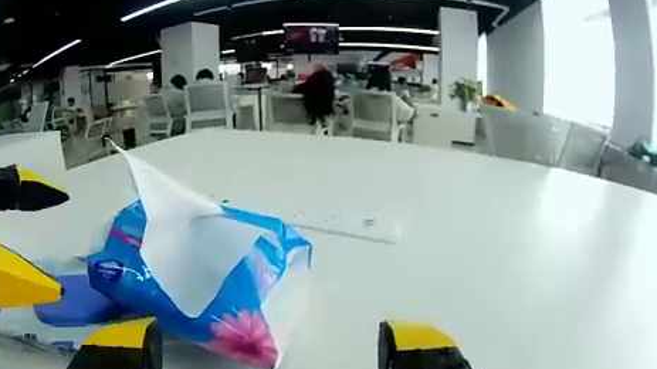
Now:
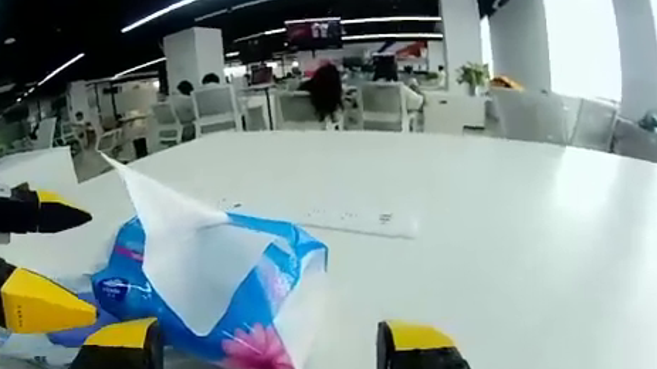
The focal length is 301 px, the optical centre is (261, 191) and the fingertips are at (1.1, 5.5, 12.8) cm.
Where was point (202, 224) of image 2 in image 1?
[197, 214]
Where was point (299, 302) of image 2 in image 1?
[283, 292]
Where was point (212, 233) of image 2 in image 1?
[206, 223]
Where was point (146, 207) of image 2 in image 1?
[149, 194]
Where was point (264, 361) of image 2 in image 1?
[249, 344]
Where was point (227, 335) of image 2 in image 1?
[215, 319]
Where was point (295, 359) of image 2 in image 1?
[278, 344]
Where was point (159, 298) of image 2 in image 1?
[154, 281]
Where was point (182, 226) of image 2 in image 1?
[180, 214]
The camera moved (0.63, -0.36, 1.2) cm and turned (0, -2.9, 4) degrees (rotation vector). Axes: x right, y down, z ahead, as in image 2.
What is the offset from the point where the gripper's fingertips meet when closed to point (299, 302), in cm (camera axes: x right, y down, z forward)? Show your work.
Same point in image 1: (283, 292)
Lens distortion: too large to triangulate
Depth by eye ~ 15.6 cm
Right of the camera ~ 2.1 cm
Down from the camera ~ 6.1 cm
From the fingertips = (right, down, depth) - fingertips = (2.1, 6.1, 15.6) - (1.1, 5.5, 12.8) = (1.0, 0.6, 2.8) cm
Is that point where the fingertips would close? no
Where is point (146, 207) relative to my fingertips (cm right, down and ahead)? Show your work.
Same point in image 1: (149, 194)
Lens distortion: small
Without the rotation = (149, 194) rotated by (0, 2.9, -4) degrees = (166, 201)
Disparity in x = 166 - 146 = 20 px
Pixels from centre = 166 - 261 = -95 px
Depth = (focal length * move right - pixels from centre * move ahead) / disparity = (301 * 0.63 - (-95) * 1.2) / 20 = (189.63 - (-114)) / 20 = 303.63 / 20 = 15.2 cm
Right of the camera ~ -6.1 cm
Down from the camera ~ 0.9 cm
From the fingertips = (right, down, depth) - fingertips = (-6.1, 0.9, 15.2) - (1.1, 5.5, 12.8) = (-7.2, -4.6, 2.4) cm
Is that point where the fingertips would close? no
